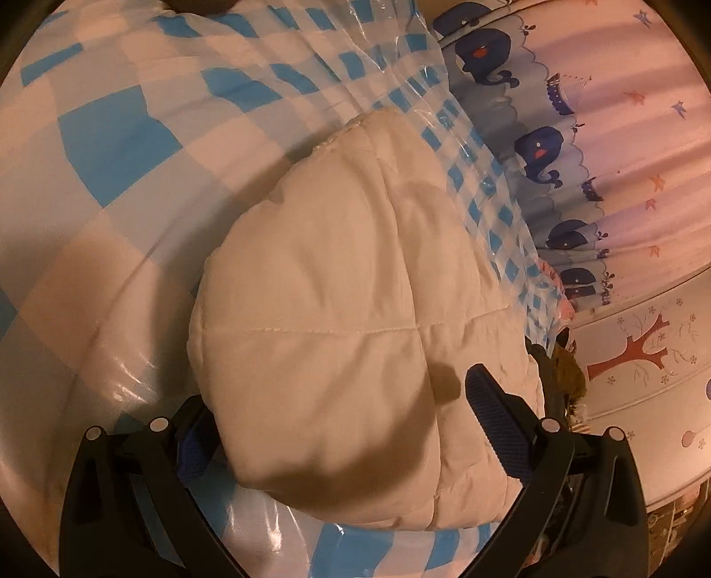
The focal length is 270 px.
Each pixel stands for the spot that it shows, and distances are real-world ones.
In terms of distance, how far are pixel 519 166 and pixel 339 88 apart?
2.576 feet

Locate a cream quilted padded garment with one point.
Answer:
(337,311)

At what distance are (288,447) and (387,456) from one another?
42 mm

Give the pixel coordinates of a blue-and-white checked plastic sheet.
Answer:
(111, 147)

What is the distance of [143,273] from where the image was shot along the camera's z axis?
81 mm

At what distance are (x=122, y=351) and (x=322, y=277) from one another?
0.08 m

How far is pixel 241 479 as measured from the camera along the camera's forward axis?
0.07 metres

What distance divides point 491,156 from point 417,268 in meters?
0.76

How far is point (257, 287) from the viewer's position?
8.6 cm

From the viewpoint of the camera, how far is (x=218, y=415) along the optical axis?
71 mm

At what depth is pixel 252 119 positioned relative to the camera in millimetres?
145

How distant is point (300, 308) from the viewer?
0.09 meters

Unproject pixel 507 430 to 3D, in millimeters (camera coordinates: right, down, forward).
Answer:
(52, 47, 75)

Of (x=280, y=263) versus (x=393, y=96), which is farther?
(x=393, y=96)

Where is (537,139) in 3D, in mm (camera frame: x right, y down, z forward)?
(634, -526, 691)

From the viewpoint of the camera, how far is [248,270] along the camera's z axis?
0.09 m

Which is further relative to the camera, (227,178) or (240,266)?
(227,178)

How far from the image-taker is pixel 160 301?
0.277ft

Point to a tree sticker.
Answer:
[639, 351]

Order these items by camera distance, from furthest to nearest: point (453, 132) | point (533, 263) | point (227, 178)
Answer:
point (533, 263), point (453, 132), point (227, 178)
